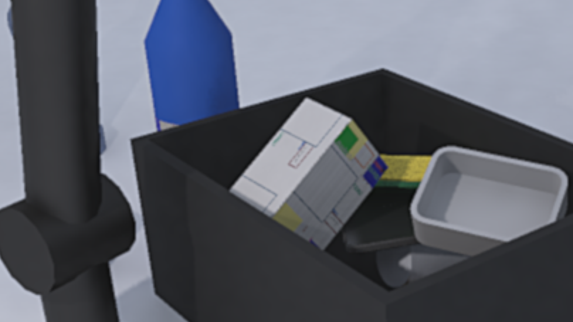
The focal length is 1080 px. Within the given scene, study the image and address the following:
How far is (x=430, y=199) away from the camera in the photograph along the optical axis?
0.96 m

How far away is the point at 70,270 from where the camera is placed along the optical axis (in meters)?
0.88

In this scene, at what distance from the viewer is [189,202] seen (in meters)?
0.97

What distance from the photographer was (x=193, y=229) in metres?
0.98

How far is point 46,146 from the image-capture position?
0.84 metres

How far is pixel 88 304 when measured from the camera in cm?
91.6

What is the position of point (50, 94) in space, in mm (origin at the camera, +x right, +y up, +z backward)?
(-171, 48, -820)

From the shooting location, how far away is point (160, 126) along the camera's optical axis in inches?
44.62

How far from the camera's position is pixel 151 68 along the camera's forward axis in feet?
3.65

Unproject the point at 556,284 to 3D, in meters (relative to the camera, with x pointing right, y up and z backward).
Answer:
(0.212, -0.097, -0.830)
